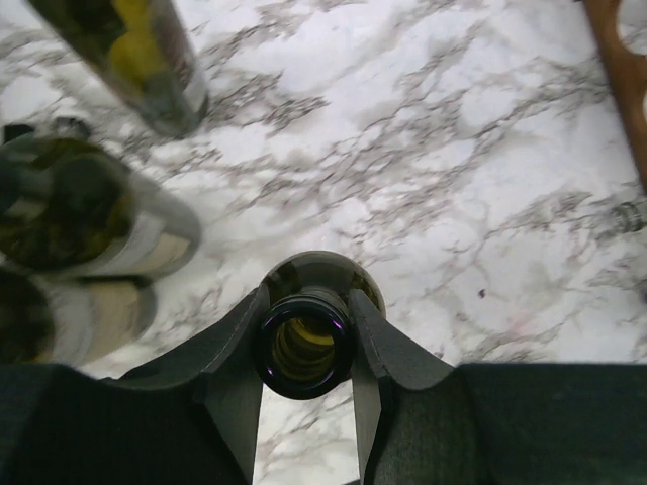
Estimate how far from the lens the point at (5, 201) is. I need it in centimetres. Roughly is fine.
Approx. 15 centimetres.
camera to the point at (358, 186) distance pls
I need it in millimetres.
Approx. 410 millimetres.
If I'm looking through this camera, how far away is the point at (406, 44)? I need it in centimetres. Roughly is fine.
Approx. 42 centimetres.
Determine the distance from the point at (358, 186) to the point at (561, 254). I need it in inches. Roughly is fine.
Approx. 9 inches.
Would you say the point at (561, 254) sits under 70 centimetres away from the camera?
Yes.
